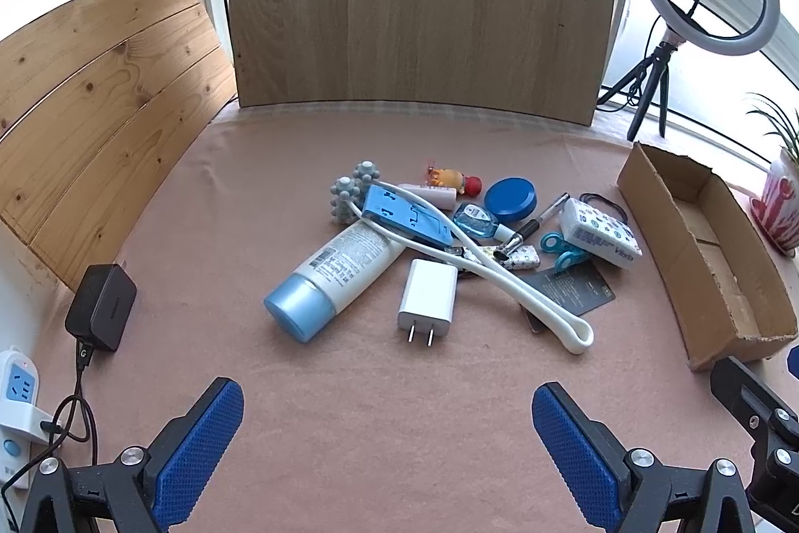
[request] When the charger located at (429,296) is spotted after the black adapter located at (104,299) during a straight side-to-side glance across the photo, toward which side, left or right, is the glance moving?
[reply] Right.
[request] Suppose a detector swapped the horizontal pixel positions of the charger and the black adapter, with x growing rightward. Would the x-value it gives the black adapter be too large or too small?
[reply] Too large.
